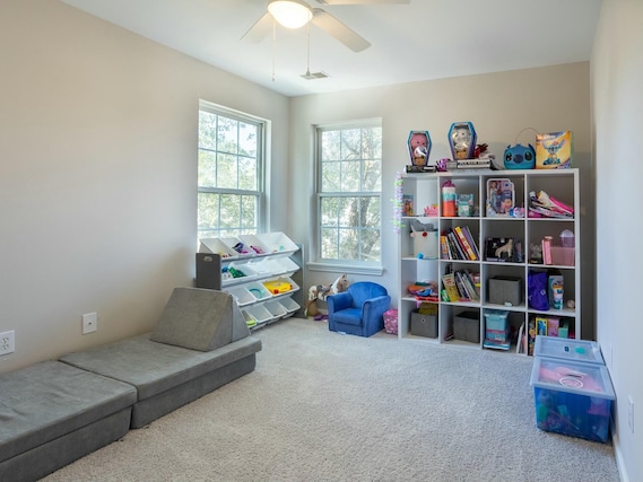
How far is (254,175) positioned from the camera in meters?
4.76

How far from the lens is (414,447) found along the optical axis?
221cm

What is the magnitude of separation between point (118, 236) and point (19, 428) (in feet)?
5.37

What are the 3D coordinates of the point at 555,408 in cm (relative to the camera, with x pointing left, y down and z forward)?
(-124, 89, 234)

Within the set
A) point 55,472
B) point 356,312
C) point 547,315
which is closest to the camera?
point 55,472

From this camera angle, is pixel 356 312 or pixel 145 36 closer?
pixel 145 36

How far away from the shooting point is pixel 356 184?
4918 mm

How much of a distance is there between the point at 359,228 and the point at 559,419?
115 inches

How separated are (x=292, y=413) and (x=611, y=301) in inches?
75.9

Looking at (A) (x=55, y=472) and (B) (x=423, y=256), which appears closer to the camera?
(A) (x=55, y=472)

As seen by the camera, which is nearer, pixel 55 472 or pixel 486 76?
pixel 55 472

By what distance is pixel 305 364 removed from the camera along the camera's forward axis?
3416 mm

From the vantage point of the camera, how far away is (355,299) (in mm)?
4618

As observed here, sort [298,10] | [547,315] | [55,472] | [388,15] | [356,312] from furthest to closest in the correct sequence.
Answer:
[356,312], [547,315], [388,15], [298,10], [55,472]

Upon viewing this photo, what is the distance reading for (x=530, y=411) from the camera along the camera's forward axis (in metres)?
2.61

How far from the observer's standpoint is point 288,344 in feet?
12.8

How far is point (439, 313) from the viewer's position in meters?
4.00

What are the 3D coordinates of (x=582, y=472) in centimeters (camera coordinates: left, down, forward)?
(-119, 105, 200)

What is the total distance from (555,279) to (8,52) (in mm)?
4162

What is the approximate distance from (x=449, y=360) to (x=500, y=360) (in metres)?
0.41

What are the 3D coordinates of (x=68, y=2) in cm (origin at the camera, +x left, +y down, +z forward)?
(165, -156, 287)

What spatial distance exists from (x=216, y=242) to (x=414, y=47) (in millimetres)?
2358

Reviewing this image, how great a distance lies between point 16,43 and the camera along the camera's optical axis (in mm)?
2621
